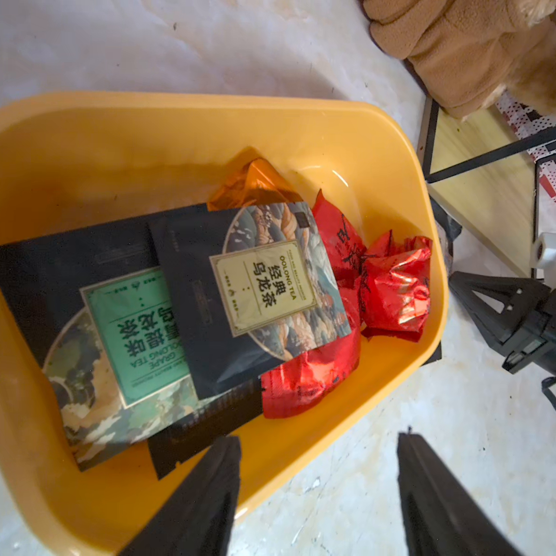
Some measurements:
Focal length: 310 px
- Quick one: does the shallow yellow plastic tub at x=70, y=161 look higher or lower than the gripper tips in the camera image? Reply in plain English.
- In the camera image, the shallow yellow plastic tub at x=70, y=161 appears higher than the gripper tips.
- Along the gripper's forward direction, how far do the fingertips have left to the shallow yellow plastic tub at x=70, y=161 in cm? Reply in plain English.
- The shallow yellow plastic tub: 8.0 cm.
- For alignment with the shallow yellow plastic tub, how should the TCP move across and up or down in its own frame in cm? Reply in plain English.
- Translate 10.8 cm to the left and 6.8 cm up.
